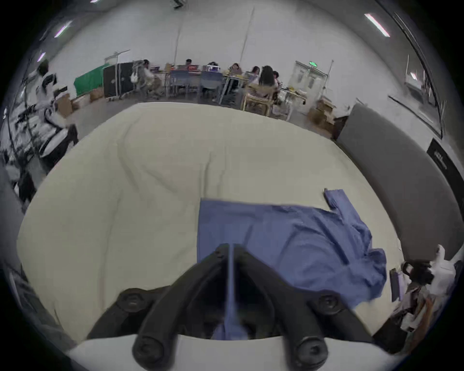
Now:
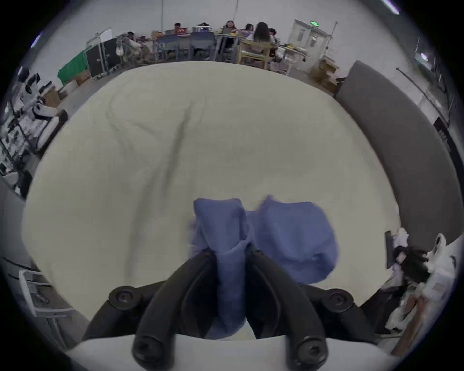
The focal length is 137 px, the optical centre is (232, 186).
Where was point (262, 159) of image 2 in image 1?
[278, 225]
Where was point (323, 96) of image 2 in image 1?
[324, 142]
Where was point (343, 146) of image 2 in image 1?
[345, 196]
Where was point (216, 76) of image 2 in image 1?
[226, 125]
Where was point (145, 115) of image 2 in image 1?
[159, 166]
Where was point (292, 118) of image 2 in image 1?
[300, 175]
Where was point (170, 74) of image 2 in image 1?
[181, 117]
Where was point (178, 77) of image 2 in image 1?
[190, 122]
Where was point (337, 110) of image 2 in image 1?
[337, 155]
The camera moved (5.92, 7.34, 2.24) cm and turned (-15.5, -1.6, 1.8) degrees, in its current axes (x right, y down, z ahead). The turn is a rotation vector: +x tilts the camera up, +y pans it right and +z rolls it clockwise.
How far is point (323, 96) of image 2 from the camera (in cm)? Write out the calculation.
In image 1: (324, 142)
Lens distortion: too large to triangulate
Estimated depth ≈ 78.8 cm
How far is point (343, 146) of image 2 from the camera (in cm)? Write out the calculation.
In image 1: (345, 196)
Lens distortion: too large to triangulate
Estimated depth ≈ 46.6 cm
